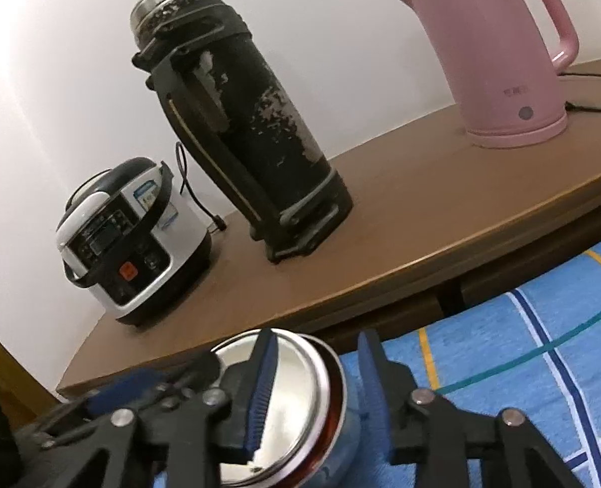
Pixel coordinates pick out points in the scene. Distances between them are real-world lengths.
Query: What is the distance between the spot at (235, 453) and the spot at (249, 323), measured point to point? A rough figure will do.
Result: Straight line: 21 centimeters.
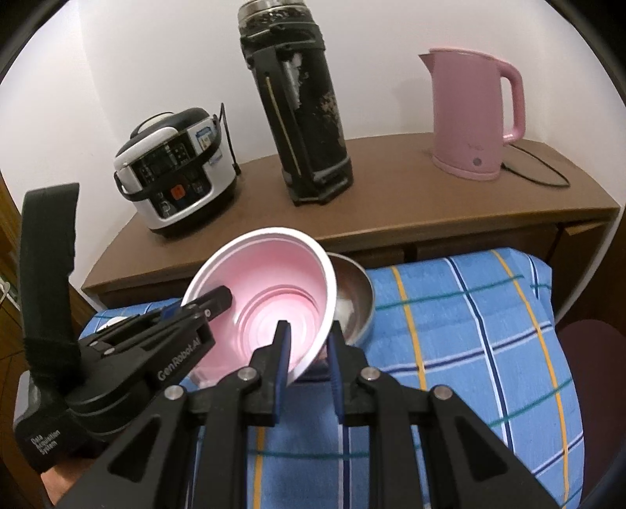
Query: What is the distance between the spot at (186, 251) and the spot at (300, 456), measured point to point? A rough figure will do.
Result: Straight line: 33 centimeters.
